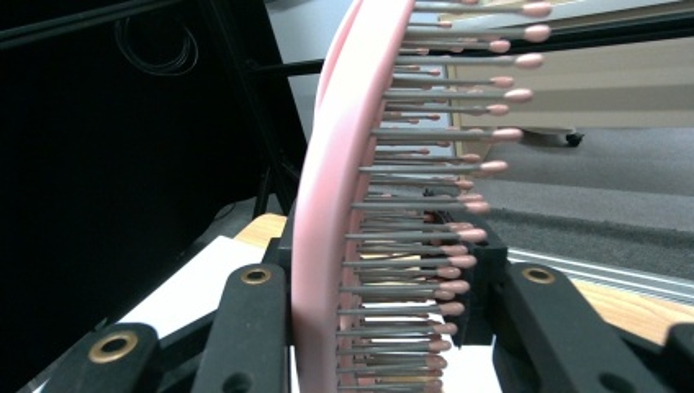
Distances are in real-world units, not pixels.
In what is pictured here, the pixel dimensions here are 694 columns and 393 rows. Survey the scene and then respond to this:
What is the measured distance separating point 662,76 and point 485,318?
133.5cm

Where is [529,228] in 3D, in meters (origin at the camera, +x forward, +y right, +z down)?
(1.317, 0.681, 0.121)

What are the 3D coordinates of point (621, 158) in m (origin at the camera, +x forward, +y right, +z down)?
(1.515, 1.180, -0.163)

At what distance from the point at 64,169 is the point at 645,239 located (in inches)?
72.31

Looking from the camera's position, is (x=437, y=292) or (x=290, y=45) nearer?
(x=437, y=292)

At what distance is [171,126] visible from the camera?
1369 millimetres

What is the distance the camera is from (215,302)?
480mm

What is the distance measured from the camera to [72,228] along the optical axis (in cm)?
109.9

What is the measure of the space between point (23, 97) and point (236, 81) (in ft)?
2.124

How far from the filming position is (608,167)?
148.4cm

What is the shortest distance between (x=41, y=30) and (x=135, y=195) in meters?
0.553

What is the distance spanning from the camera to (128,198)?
1.260 m

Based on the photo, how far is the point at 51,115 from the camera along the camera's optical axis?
1.019 meters

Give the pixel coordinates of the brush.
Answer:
(360,197)

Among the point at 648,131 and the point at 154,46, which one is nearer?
the point at 154,46

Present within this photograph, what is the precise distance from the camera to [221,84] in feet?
4.835

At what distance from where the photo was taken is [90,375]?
50mm

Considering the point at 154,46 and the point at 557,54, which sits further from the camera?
the point at 154,46
